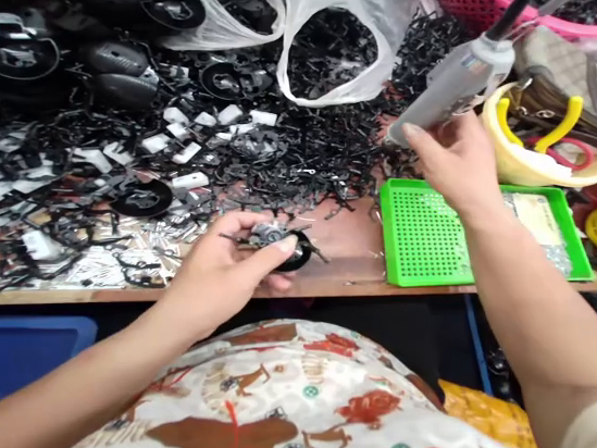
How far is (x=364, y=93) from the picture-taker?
37.0 cm

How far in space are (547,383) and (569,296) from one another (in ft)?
0.29

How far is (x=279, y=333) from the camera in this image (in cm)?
37.0

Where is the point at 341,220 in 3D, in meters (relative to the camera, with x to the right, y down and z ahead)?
(0.050, -0.006, 0.389)

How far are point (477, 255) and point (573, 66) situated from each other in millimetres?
346

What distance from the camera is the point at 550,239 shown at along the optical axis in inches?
15.79

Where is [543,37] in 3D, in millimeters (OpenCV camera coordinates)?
(283, -283, 319)

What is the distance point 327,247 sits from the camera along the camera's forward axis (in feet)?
1.25

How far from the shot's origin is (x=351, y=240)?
38.5 cm

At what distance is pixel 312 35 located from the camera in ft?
1.27

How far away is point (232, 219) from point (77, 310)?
0.30 meters

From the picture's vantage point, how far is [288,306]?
54.9 cm

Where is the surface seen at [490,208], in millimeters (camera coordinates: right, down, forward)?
(160, -16, 266)

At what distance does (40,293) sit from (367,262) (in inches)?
11.28

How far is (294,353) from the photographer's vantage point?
302 mm

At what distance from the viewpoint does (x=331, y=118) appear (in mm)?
380

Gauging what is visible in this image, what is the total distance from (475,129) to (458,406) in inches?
22.56
